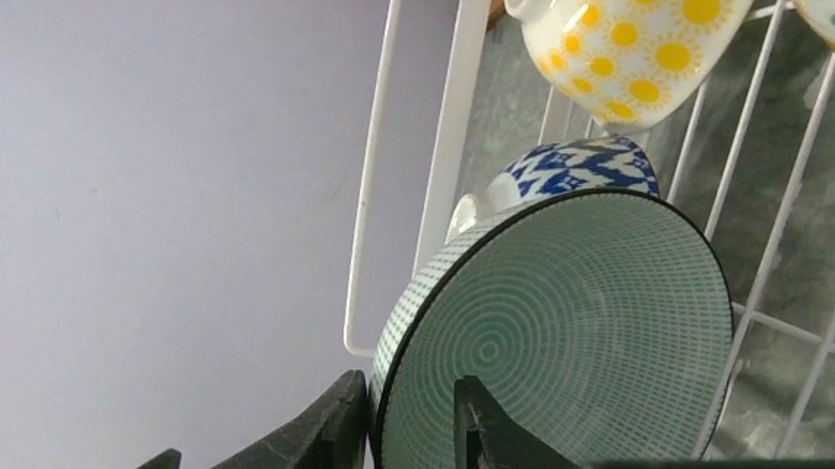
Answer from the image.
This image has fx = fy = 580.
In the photo, does the dish rack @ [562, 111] appear to the left of the hand? Answer in JSON.

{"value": false}

Is the blue-patterned bowl @ [546, 171] on the left or right of the gripper as seen in the photo? Answer in JSON.

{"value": "right"}

How far does the arm still need to advance before the fingertips are even with the dish rack? [meters] Answer in JSON.

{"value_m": 0.179}

How far past the fingertips, in the pointing direction, is the blue-patterned bowl @ [546, 171]? [meters] Answer in JSON.

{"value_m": 0.093}

